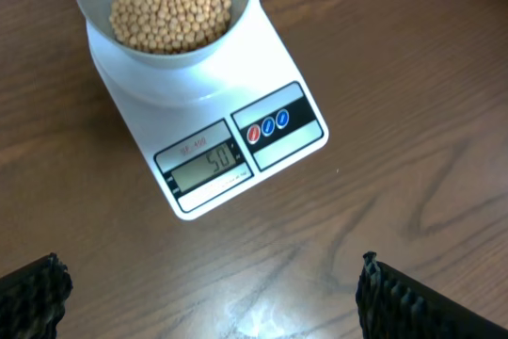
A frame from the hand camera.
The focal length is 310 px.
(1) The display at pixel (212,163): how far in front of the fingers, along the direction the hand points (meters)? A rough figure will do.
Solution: 0.16m
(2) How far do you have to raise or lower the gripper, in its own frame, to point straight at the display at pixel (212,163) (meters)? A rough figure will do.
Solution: 0.04m down
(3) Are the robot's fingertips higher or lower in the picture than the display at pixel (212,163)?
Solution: lower
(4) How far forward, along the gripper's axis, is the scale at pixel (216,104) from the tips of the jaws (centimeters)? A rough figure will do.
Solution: 18cm
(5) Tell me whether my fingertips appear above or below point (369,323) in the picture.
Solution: above
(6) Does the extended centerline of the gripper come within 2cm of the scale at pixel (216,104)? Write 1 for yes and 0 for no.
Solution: 1
